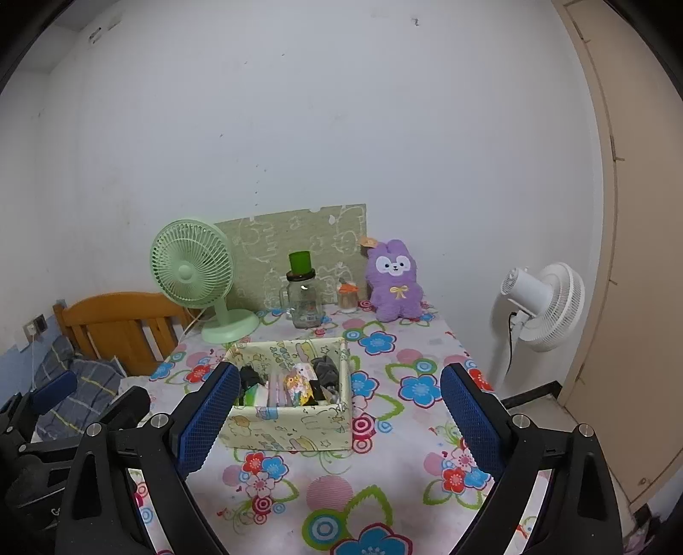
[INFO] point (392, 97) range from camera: 58 centimeters.
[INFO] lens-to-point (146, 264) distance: 72 centimeters.
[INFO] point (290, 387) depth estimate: 36 centimeters.
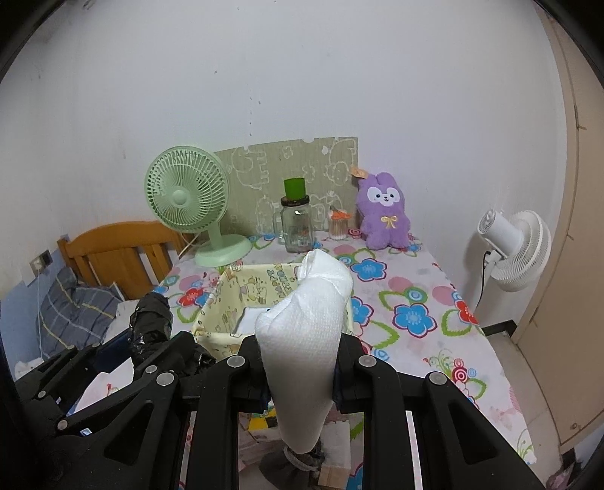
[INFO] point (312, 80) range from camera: 51 centimeters.
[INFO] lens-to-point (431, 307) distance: 38 centimeters.
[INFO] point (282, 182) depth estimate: 67 centimeters.
